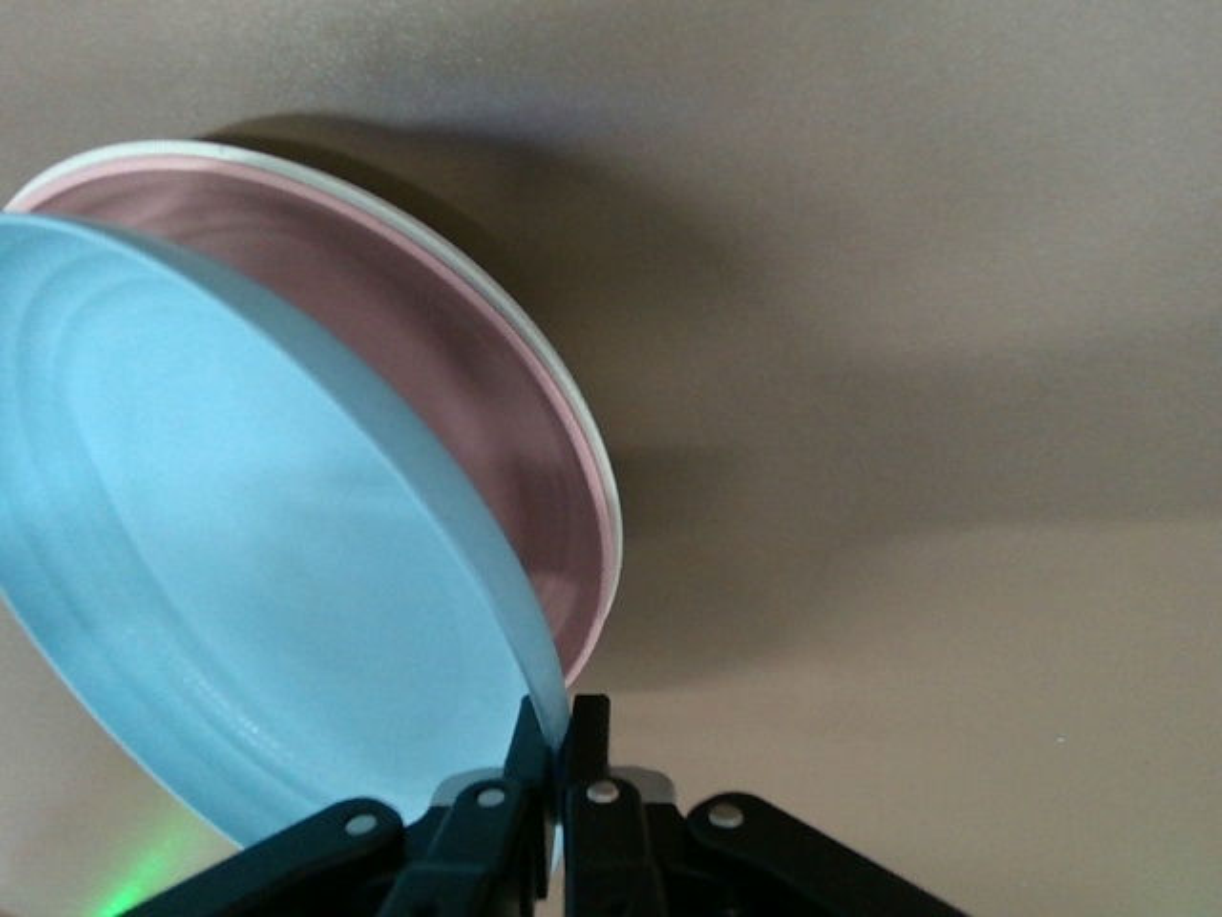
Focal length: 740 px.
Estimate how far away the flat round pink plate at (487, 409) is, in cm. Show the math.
Physical size: about 14.6 cm
Edges: (131, 143), (621, 558)
Apparent size = sqrt((621 - 131)^2 + (558 - 143)^2) = 642 px
Depth = focal length * physical size / apparent size = 740 * 14.6 / 642 = 16.8 cm
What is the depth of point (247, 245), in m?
0.172
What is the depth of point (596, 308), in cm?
19.5
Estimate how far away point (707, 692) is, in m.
0.270
